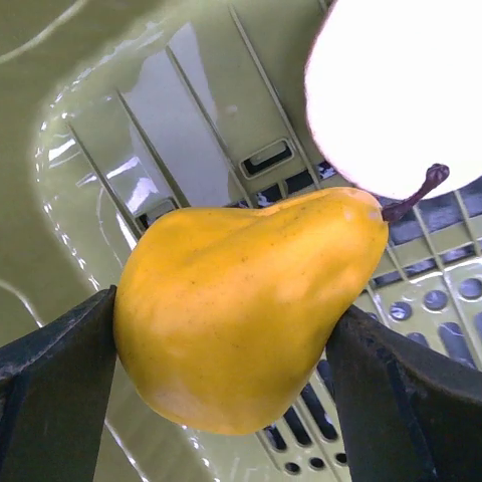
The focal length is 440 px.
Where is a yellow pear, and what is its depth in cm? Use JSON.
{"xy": [243, 278], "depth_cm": 10.9}
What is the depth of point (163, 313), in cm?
11.3
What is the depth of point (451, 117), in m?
0.137
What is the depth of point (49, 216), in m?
0.230
